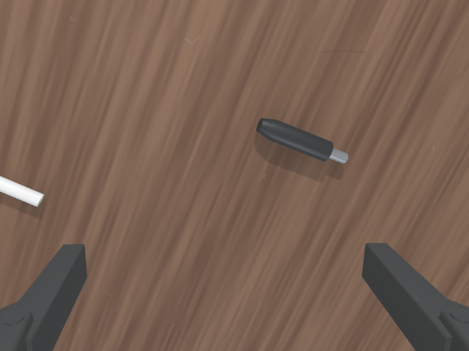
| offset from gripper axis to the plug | Right by 4 cm; up by 3 cm |
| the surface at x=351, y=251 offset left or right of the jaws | Right by 8 cm |
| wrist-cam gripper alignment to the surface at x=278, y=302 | Right by 4 cm; down by 7 cm |
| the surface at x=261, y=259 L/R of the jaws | Right |
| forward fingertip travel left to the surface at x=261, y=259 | 7 cm |
